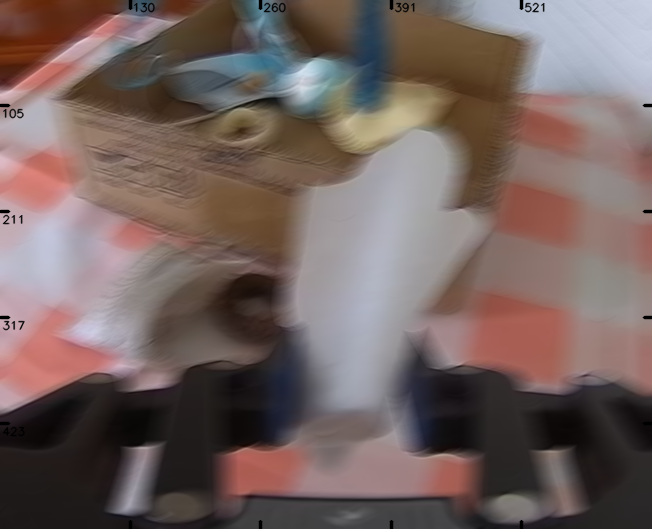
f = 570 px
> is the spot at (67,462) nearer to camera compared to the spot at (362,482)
yes
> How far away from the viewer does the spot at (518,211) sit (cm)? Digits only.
36.9
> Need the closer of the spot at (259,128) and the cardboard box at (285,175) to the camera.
cardboard box at (285,175)
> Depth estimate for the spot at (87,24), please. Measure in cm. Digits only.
65.0
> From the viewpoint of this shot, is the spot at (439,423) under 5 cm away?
no
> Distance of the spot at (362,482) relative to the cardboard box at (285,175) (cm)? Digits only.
14.7
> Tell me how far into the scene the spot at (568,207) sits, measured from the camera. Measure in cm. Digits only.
37.6
